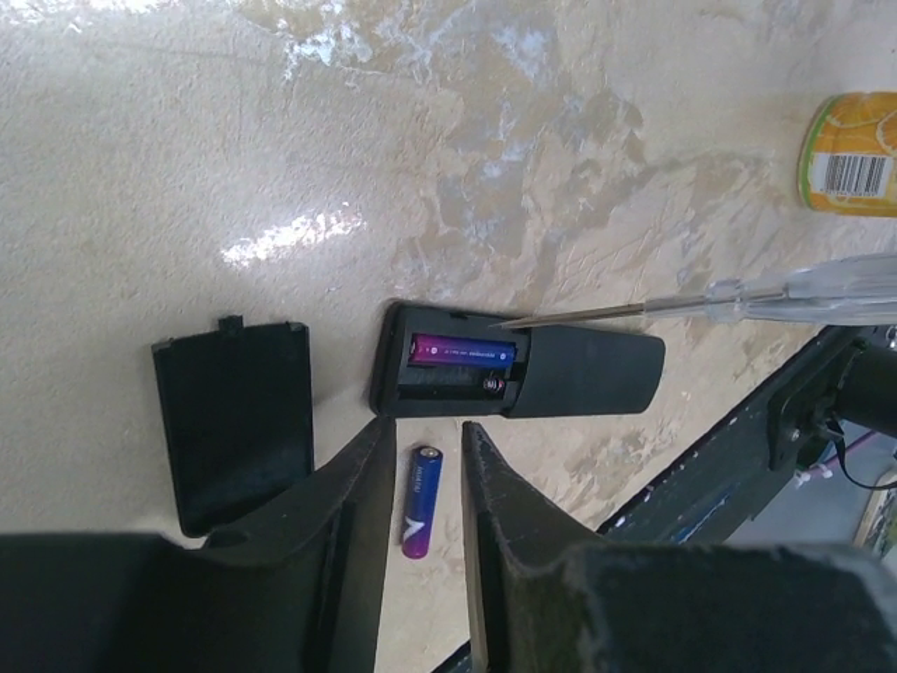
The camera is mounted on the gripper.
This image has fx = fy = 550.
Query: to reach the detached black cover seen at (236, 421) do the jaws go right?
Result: No
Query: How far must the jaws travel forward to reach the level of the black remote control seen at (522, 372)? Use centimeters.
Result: 4.5 centimeters
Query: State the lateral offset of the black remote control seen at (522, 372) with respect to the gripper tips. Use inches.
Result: Right: 1.3 inches
